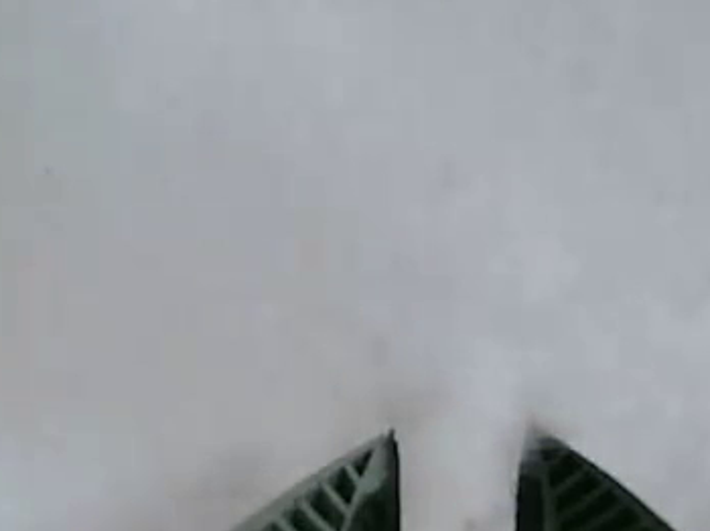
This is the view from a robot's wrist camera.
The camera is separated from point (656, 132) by 14.0 centimetres.
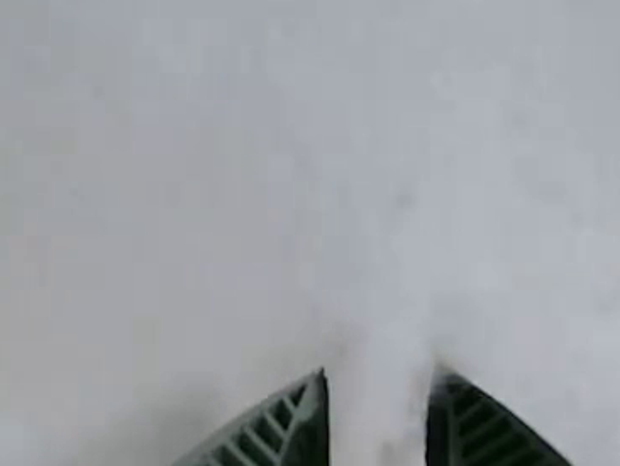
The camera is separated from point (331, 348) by 14.5 centimetres.
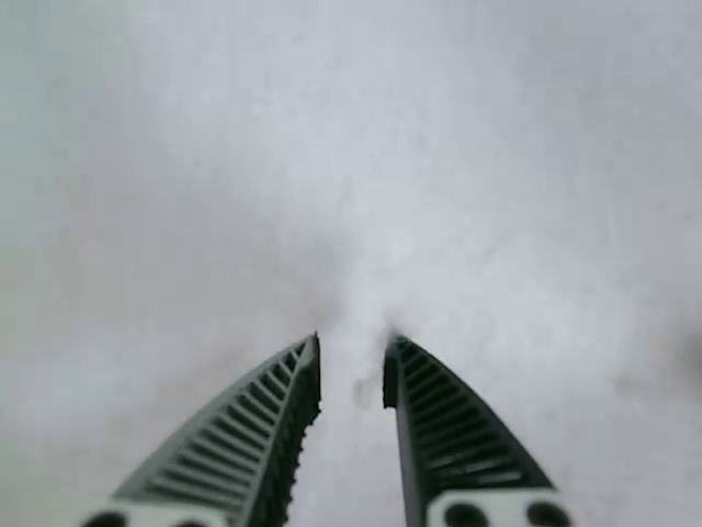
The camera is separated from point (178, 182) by 14.3 centimetres.
